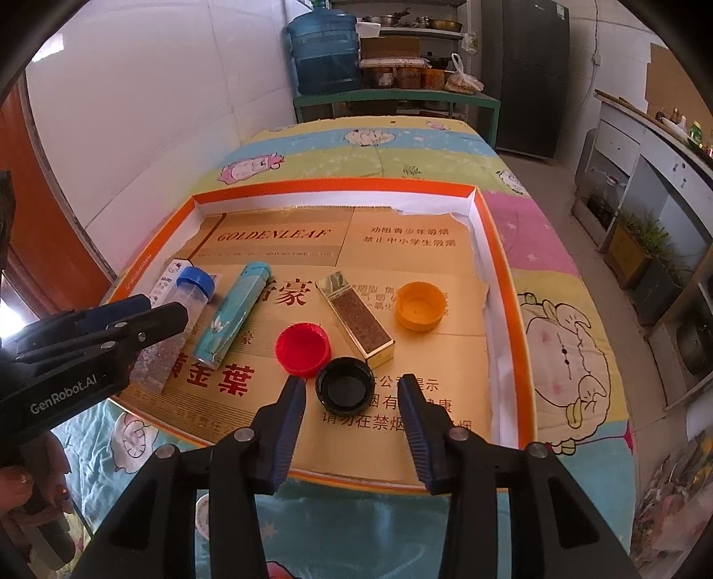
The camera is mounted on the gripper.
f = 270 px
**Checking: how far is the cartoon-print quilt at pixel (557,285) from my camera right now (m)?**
0.175m

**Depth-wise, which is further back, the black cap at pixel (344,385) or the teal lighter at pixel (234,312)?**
the teal lighter

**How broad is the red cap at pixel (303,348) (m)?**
0.031m

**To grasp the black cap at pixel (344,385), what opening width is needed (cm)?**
3.0cm

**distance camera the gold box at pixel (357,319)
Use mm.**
147mm

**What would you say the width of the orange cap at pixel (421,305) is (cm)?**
3.1cm

